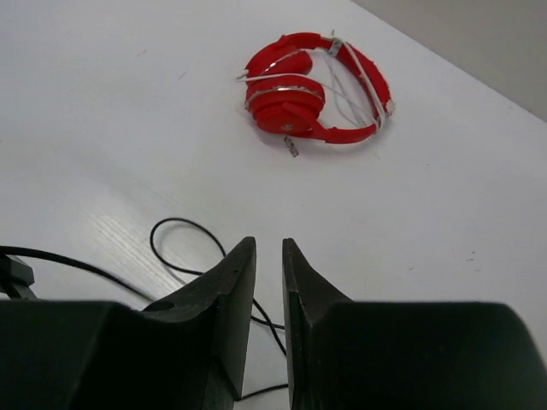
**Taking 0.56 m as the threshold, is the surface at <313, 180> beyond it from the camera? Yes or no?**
no

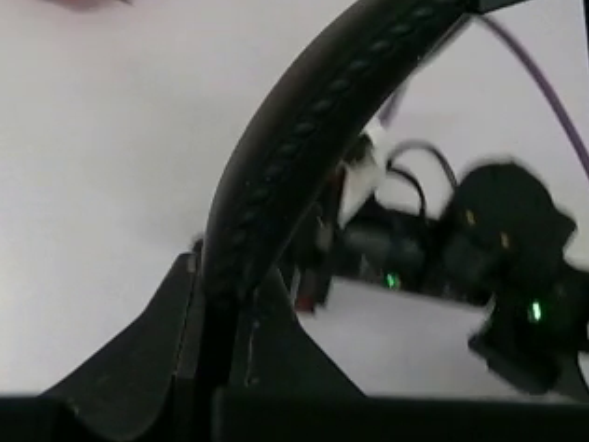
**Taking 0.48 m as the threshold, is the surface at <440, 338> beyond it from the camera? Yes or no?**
yes

